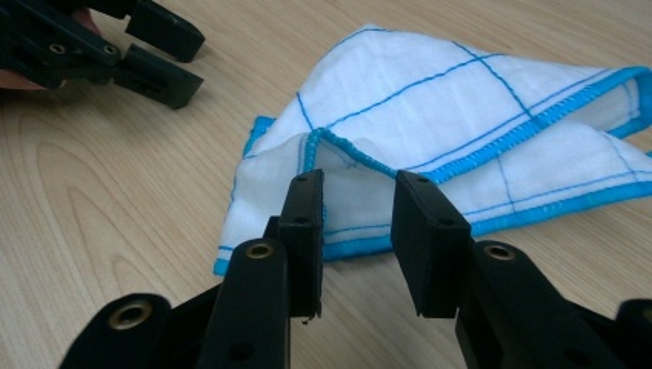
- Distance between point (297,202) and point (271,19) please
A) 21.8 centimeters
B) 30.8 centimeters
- A) 21.8 centimeters
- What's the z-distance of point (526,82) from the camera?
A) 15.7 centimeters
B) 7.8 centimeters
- A) 15.7 centimeters
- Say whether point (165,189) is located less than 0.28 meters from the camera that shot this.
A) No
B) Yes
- B) Yes
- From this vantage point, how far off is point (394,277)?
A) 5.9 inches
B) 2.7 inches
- A) 5.9 inches
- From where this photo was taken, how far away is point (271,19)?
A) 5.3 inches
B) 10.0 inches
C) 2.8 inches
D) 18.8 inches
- B) 10.0 inches
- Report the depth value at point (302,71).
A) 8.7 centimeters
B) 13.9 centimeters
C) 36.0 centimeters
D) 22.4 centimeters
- D) 22.4 centimeters
